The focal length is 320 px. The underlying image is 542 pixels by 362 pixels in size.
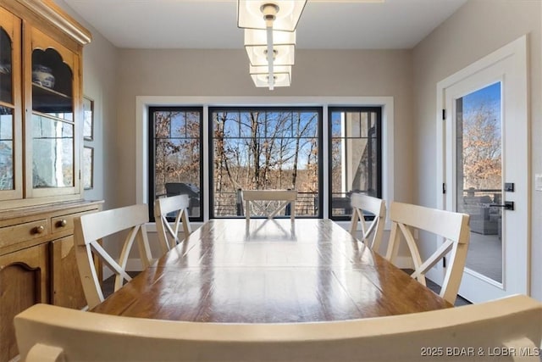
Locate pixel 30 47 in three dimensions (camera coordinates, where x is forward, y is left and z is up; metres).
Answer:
(1.82, 1.37, 0.76)

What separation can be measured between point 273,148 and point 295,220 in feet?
5.11

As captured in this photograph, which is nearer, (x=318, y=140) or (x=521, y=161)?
(x=521, y=161)

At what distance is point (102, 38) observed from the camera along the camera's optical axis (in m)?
3.27

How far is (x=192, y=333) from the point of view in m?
0.29

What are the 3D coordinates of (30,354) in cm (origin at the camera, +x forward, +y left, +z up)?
(30, 23, -16)

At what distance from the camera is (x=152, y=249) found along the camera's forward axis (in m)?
3.63

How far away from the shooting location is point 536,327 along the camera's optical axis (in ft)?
1.09

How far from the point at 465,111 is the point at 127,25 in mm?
3187

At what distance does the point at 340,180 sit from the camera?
12.6 ft

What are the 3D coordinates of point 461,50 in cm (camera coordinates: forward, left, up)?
(277, -165, 113)

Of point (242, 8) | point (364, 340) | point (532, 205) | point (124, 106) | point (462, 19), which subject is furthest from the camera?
point (124, 106)

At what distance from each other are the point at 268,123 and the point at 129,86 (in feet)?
5.30

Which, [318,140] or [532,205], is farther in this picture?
[318,140]

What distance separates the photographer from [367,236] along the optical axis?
6.67ft

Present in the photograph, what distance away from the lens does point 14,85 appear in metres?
1.71

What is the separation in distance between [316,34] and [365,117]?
1149mm

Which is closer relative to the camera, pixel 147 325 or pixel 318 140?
pixel 147 325

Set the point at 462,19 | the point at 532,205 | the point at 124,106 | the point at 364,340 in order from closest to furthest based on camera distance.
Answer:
1. the point at 364,340
2. the point at 532,205
3. the point at 462,19
4. the point at 124,106

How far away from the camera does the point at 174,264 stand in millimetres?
1225

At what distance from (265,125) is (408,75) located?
173cm

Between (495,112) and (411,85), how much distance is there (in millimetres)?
1414

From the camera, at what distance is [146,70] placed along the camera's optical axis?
11.8 ft
